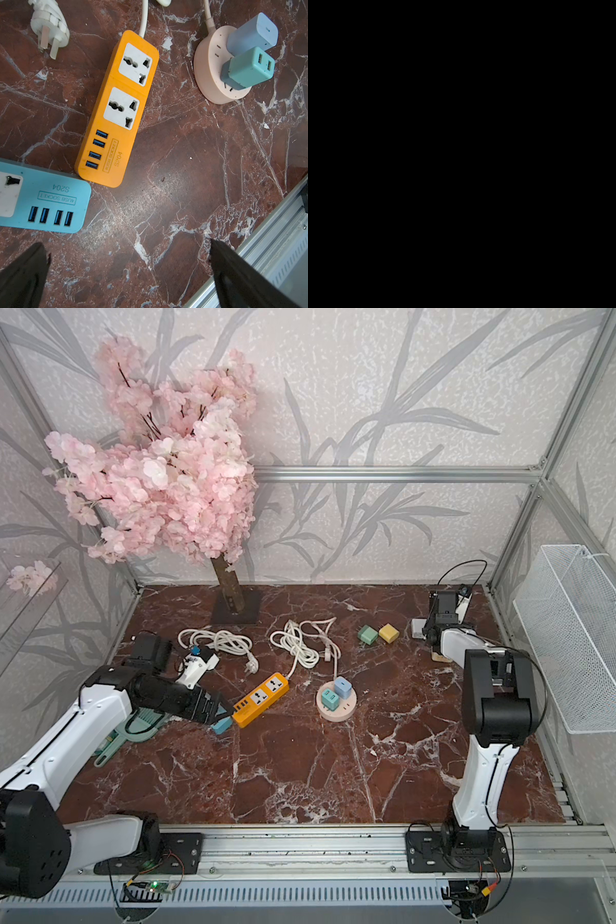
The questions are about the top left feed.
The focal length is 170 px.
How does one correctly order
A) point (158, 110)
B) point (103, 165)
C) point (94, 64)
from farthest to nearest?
point (158, 110) > point (94, 64) > point (103, 165)

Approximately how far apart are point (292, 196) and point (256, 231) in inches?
5.13

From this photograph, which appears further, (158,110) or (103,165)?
(158,110)

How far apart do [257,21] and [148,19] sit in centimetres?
13.5

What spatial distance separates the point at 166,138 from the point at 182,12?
7.05 inches

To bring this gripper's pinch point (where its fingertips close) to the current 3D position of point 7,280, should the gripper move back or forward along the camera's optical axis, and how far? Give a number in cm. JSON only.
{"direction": "back", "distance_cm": 3.4}

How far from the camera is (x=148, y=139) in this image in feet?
0.769

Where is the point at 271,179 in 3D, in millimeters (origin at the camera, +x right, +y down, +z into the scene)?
(228, 48, 381)

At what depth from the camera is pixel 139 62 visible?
0.192 metres

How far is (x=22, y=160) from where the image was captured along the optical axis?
15.7cm

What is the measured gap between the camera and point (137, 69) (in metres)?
0.191

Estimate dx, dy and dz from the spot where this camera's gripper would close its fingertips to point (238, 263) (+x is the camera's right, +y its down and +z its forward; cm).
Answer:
(5.0, -0.6, -1.3)

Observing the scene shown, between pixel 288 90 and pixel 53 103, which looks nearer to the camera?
pixel 53 103

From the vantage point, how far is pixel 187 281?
0.269 m

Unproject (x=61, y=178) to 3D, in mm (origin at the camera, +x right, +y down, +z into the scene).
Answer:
(-88, 21, 150)

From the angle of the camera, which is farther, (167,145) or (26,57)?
(167,145)

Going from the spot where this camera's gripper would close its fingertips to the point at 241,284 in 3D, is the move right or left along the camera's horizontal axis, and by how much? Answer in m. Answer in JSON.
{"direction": "right", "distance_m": 0.050}

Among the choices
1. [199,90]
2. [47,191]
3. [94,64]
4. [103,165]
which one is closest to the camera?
[47,191]

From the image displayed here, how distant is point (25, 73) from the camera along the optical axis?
0.520 ft

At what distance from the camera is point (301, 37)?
0.438 meters

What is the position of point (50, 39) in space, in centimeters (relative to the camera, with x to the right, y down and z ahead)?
(-11.0, -11.4, 16.6)

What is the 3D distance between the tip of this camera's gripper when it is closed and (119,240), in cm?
13.2

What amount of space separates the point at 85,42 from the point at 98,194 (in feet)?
0.551

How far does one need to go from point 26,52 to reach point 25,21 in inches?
1.18

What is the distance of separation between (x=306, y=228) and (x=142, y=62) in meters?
0.480

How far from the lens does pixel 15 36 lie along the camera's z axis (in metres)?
0.154

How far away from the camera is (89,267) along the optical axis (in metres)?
0.193
